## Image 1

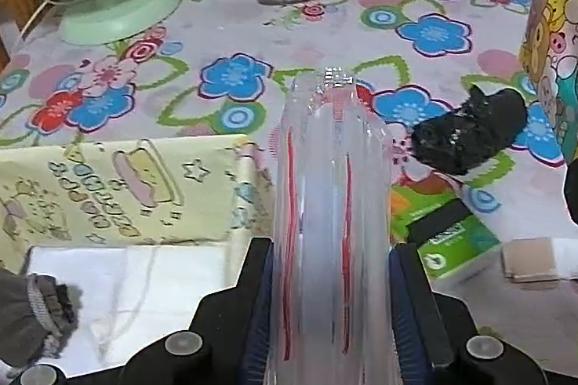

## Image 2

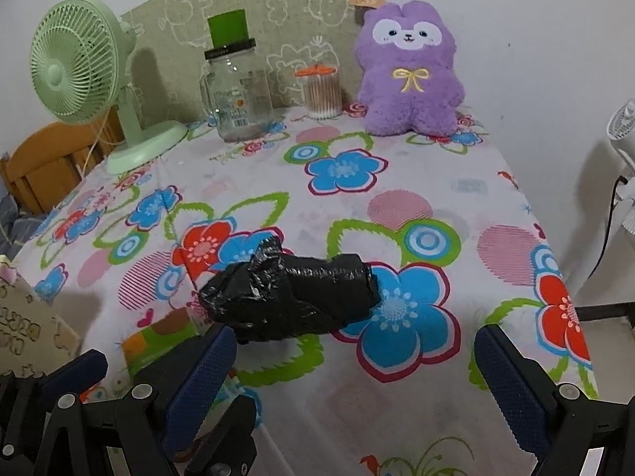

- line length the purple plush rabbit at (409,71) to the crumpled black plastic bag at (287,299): 12.1 inches
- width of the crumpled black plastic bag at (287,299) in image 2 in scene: 2.0 inches
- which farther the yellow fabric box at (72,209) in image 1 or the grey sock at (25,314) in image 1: The yellow fabric box
